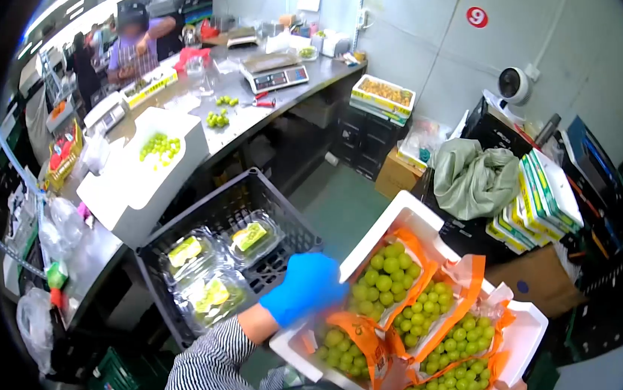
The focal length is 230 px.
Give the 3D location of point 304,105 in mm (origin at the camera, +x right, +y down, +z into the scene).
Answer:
(-69, -772, 1873)

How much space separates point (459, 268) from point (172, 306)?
0.729m

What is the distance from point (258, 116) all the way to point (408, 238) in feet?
2.877

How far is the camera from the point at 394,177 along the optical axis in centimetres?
176.0

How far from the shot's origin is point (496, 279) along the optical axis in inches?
47.16

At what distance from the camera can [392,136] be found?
154.1 centimetres

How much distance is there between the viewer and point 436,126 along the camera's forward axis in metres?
1.582

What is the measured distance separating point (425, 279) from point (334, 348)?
0.716ft

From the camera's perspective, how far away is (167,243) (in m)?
0.604

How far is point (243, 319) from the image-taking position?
0.898 ft

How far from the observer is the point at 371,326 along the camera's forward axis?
36.4 cm

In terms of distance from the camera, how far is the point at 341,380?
11.81 inches

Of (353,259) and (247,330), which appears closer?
(247,330)

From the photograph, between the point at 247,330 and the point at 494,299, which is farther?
the point at 494,299

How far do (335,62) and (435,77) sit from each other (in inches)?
31.87

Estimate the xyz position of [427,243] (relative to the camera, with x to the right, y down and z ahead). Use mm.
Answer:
(229, 98, 406)

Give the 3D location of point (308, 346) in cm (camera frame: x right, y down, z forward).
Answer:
(-1.2, 25.5, 32.6)

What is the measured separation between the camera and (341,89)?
5.588ft

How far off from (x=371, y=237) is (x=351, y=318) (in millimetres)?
143

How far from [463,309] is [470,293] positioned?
4.1 cm
